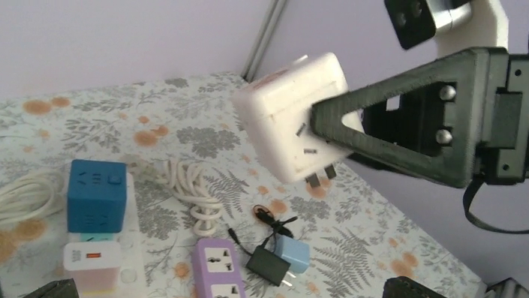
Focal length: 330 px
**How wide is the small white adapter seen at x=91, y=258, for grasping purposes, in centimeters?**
4.7 centimeters.

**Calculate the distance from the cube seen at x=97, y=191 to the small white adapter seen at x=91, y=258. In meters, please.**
0.075 meters.

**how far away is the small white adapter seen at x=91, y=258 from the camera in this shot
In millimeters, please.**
297 millimeters.

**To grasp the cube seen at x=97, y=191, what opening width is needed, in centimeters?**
5.8 centimeters.

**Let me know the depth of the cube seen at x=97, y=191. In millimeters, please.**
340 millimeters.

